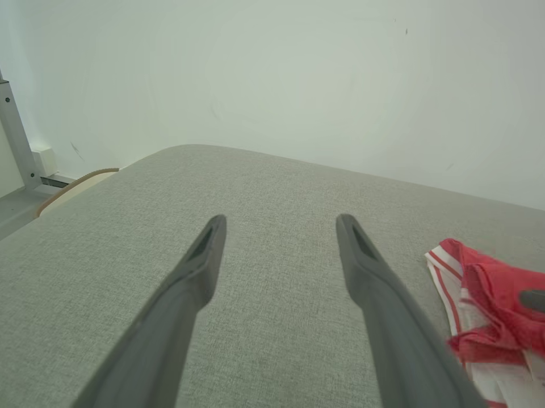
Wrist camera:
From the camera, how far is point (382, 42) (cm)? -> About 55.7 centimeters from the camera.
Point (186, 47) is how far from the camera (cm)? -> It's 65.3 centimeters away.
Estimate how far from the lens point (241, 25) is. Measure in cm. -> Its depth is about 60.6 centimeters.
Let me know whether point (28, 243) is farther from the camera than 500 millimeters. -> No
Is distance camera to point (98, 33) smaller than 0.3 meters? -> No
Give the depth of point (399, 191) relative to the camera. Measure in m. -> It's about 0.420 meters away.
